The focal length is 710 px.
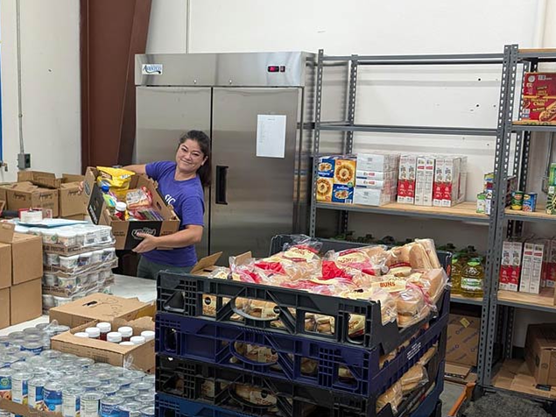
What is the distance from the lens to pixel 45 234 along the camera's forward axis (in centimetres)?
302

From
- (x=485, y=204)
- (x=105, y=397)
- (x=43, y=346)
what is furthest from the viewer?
(x=485, y=204)

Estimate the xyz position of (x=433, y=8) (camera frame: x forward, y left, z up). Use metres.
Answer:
(4.77, -1.00, 1.29)

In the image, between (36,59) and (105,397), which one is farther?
(36,59)

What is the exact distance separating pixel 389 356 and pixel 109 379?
0.93 meters

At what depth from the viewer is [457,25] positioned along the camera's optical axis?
4.71 meters

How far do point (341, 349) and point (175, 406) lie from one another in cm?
45

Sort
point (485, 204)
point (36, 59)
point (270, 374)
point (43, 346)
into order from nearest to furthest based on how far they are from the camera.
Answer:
point (270, 374) → point (43, 346) → point (485, 204) → point (36, 59)

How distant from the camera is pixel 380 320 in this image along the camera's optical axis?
1401mm

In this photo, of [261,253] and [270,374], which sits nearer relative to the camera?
[270,374]

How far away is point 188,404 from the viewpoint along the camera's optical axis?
158 cm

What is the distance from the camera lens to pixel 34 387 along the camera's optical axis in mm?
1976

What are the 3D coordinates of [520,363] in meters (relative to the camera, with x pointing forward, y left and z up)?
(4.52, -1.51, -0.97)

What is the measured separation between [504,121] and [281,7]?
1.97 m

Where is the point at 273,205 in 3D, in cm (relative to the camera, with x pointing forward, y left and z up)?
(473, 3, 2)

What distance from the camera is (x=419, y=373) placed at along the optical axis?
175cm

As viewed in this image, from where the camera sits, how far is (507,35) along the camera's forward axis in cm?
458

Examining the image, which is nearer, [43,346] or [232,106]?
[43,346]

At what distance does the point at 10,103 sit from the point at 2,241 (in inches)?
102

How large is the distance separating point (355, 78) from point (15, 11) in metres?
2.53

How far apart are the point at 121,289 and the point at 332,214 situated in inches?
77.6

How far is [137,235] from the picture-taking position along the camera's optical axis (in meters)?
3.25

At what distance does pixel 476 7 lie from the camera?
465 centimetres
